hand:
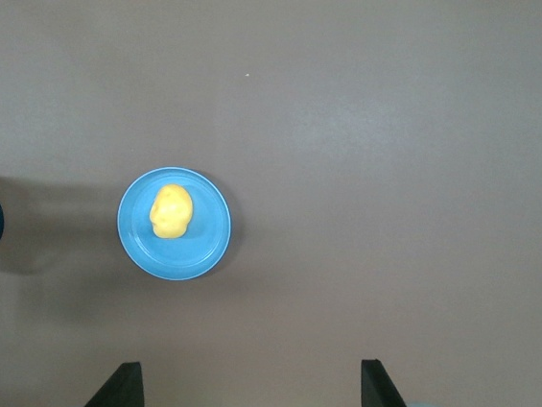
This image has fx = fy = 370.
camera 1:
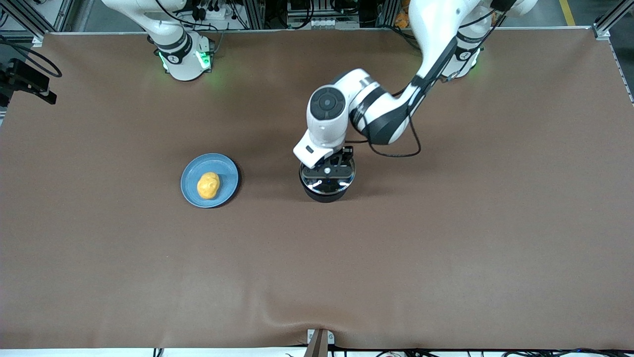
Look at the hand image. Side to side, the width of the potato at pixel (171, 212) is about 7 centimetres.
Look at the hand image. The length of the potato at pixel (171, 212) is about 9 centimetres.
